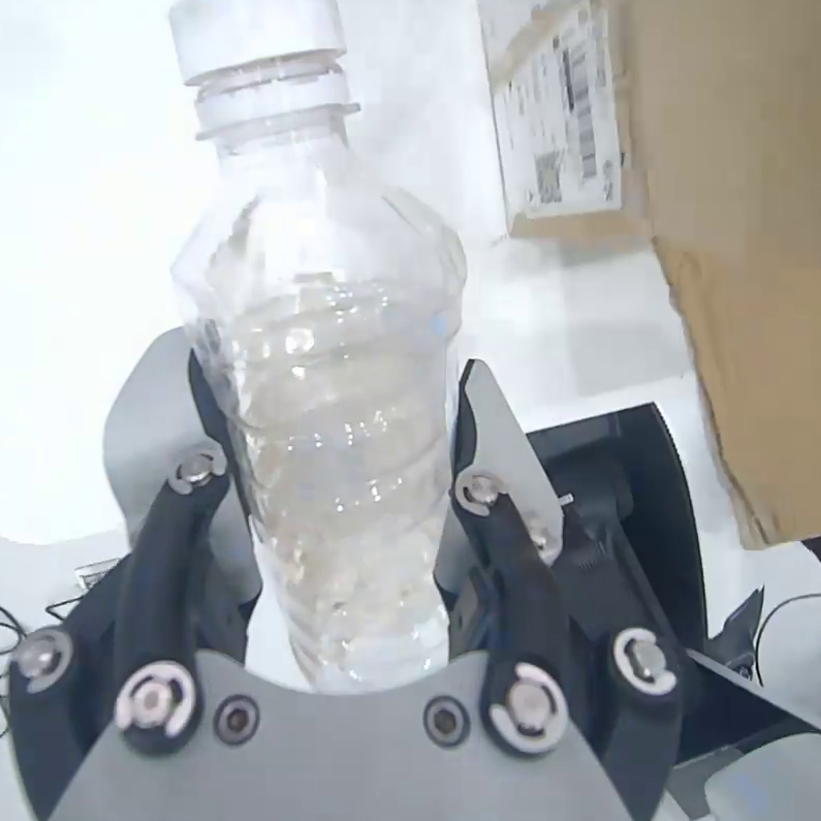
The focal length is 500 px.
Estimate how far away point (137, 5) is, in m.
0.289
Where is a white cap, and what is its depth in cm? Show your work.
Location: (288, 13)
Edges: (173, 41), (336, 8)
Size in pixels = √((336 - 173)² + (41 - 8)²) = 166 px
True size ≈ 2.9 cm
Distance = focal length · true size / size in pixels = 500 · 2.9 / 166 = 8.7 cm
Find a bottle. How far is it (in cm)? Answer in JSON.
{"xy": [320, 286], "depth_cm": 8.8}
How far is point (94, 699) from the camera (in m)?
0.066
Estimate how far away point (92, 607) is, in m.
0.075
